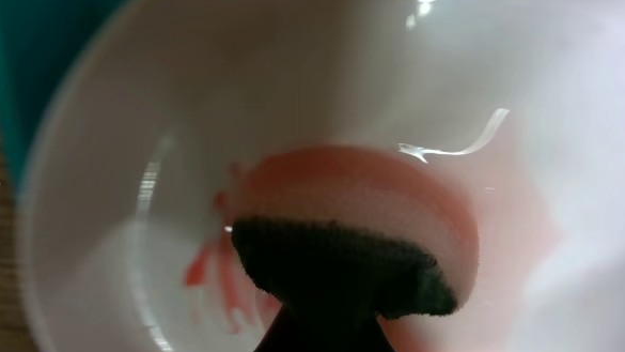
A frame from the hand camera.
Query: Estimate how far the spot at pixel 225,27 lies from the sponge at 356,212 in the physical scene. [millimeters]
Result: about 47 millimeters
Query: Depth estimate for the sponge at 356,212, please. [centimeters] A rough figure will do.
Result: about 8 centimeters
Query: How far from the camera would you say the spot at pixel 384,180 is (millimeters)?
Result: about 81 millimeters
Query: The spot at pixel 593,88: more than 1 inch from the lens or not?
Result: yep
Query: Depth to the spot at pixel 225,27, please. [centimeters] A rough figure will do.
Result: about 7 centimeters
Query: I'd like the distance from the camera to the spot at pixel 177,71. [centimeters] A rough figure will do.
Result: about 7 centimeters
